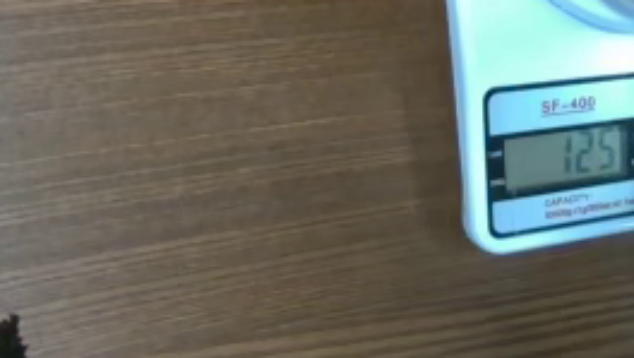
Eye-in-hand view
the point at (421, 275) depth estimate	0.292 meters
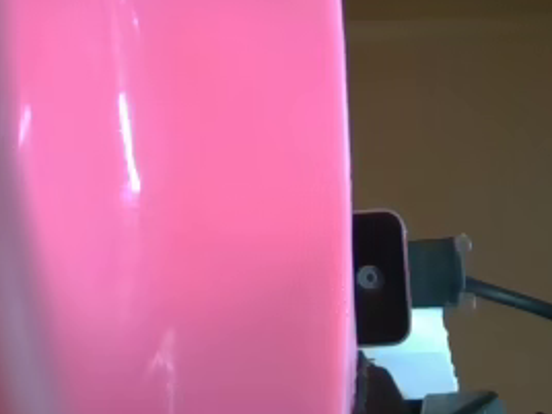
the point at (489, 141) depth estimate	0.795 meters
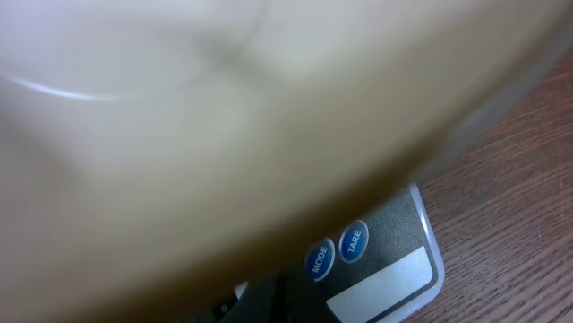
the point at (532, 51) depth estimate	0.165 meters
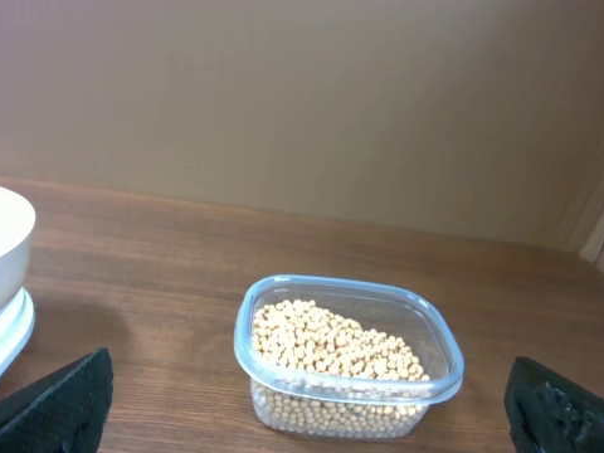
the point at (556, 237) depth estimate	0.679 meters
